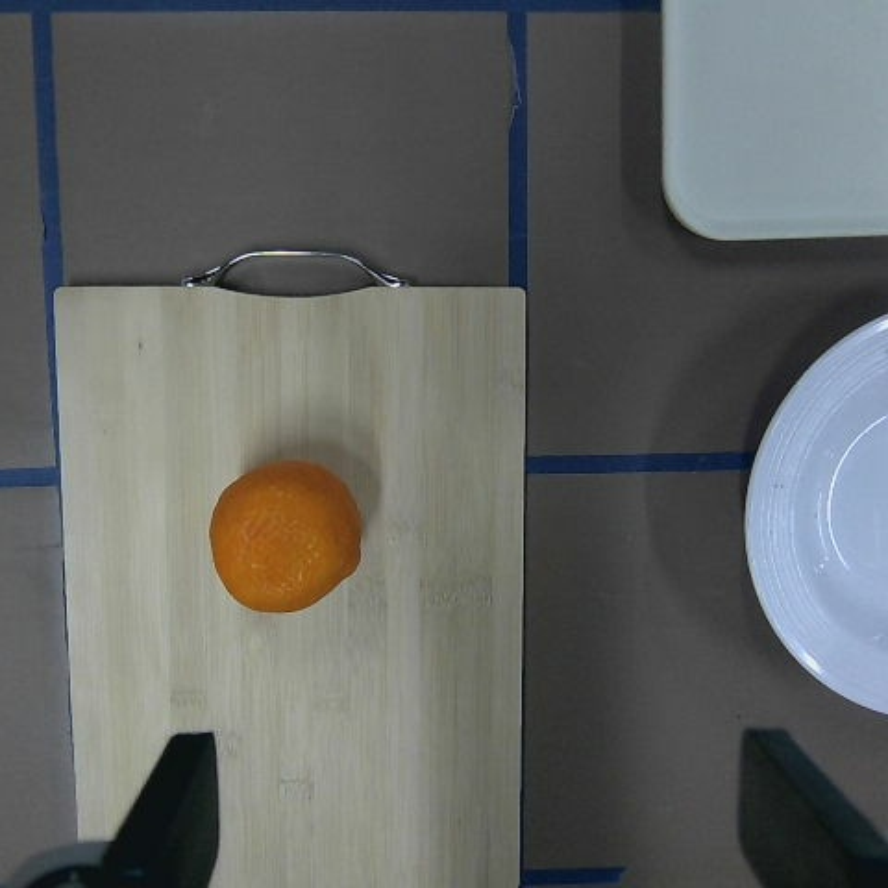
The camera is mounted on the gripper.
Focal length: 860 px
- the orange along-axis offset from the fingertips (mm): 229
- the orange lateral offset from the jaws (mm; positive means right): -67
